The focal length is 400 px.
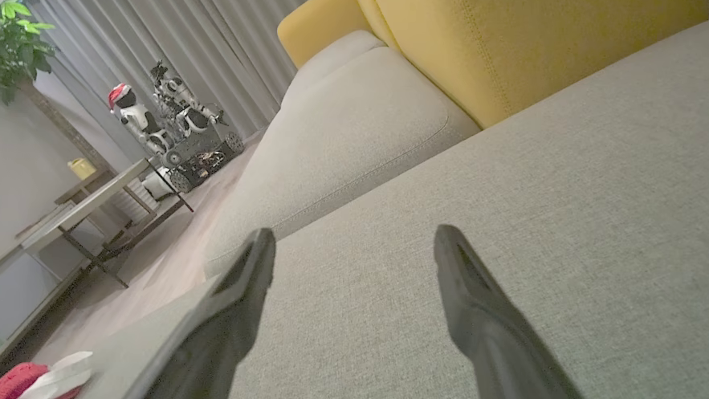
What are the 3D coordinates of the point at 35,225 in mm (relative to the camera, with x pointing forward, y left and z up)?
(2717, 2264, -182)

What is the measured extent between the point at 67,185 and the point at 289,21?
226.0 cm

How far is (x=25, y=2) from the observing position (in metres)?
3.441

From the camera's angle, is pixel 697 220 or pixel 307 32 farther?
pixel 307 32

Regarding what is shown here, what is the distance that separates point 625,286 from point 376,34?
6.913 ft

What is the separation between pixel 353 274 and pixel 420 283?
7.0cm

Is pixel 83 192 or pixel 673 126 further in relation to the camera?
pixel 83 192

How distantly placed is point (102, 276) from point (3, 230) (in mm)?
721

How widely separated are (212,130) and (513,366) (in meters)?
3.704

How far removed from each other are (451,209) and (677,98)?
190mm

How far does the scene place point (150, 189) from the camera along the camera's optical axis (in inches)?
143.46

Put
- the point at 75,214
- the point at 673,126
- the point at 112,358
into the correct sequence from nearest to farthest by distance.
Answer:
the point at 673,126 < the point at 112,358 < the point at 75,214

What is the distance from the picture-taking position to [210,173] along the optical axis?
11.110ft

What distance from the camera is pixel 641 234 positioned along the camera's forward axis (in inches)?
8.64

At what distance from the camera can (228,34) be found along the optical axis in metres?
3.601

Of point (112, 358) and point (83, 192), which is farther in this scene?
point (83, 192)

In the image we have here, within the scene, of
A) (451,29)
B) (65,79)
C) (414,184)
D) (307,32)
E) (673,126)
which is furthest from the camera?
(65,79)

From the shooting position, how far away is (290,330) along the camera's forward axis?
316 mm

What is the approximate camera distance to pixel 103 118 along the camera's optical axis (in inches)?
153.26

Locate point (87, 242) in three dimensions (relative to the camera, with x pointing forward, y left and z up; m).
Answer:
(2.718, 1.883, -0.300)

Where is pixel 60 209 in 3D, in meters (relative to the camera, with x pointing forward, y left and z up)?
(2.713, 2.071, -0.074)

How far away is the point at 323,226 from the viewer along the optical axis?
0.464m

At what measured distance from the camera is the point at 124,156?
402.4 cm
